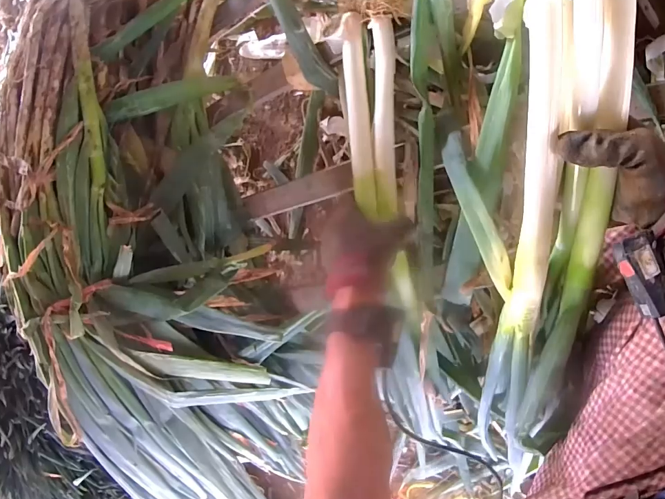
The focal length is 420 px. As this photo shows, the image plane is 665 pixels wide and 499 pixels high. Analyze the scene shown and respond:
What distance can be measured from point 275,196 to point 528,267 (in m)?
0.399

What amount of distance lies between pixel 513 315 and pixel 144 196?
1.612 feet

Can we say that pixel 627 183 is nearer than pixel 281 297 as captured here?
Yes

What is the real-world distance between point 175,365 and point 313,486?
0.894 feet

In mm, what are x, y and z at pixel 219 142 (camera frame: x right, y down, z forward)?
(-167, -148, 576)

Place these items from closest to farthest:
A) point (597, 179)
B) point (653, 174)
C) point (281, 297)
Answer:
point (653, 174) → point (597, 179) → point (281, 297)

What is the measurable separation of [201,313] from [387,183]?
26.8cm

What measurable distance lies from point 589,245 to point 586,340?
0.193 meters

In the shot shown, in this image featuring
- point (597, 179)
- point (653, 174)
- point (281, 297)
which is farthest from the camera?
point (281, 297)

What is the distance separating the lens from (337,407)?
35.1 cm

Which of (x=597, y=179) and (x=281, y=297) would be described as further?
(x=281, y=297)

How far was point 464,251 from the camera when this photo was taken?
0.461m

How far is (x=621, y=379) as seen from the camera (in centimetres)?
30.6

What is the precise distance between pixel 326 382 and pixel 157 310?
0.238 meters

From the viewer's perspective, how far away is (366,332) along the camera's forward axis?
1.242 feet

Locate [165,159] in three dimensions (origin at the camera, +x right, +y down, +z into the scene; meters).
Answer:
(-0.244, -0.123, 0.561)

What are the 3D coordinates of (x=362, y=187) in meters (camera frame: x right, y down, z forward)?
(0.034, -0.070, 0.480)

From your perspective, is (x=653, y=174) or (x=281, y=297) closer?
(x=653, y=174)

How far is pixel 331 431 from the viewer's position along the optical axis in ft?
1.109

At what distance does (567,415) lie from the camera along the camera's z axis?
45.0cm

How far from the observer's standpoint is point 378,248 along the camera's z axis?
1.345ft

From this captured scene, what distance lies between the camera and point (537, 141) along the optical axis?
0.270 m

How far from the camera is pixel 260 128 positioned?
96.2 centimetres
